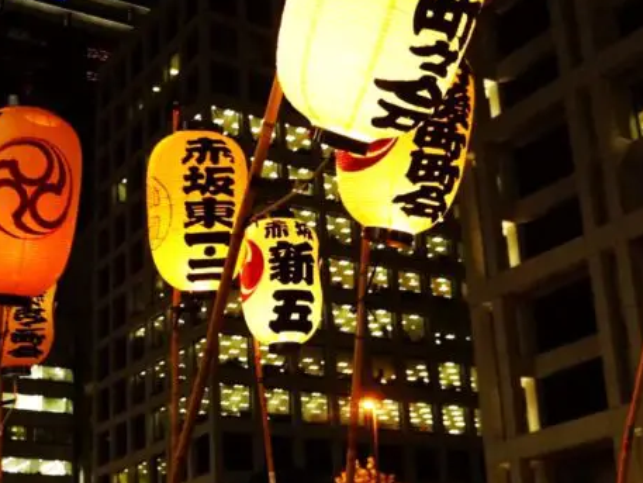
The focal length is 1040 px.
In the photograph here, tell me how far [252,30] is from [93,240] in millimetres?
18511

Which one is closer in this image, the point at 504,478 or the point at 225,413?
the point at 504,478

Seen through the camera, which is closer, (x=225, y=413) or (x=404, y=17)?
(x=404, y=17)

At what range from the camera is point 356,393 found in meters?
5.82

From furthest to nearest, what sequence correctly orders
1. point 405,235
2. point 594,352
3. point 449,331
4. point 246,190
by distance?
point 449,331, point 594,352, point 405,235, point 246,190

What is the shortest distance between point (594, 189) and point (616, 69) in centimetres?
398

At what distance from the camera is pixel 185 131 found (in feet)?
31.5

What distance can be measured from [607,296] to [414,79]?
30.8 meters

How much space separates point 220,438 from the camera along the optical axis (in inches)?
2130

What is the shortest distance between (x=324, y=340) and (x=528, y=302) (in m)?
21.5

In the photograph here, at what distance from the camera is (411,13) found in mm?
4864

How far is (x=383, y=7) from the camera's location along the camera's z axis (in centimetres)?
485

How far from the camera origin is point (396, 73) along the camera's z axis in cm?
485

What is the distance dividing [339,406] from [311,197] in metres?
12.0

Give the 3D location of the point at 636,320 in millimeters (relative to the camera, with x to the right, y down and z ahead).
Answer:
(9813, 2474, 33002)

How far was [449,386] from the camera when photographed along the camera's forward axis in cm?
6400

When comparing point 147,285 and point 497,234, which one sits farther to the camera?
point 147,285

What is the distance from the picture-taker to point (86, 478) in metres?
76.4

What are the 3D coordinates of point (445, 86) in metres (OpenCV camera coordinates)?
(0.58, -0.72, 4.94)

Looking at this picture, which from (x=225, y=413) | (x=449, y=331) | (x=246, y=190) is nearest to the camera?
(x=246, y=190)

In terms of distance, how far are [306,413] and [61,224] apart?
166 ft

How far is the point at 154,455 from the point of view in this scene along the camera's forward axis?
195 ft

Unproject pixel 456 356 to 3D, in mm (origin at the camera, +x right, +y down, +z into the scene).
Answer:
(8315, 7142, 64717)
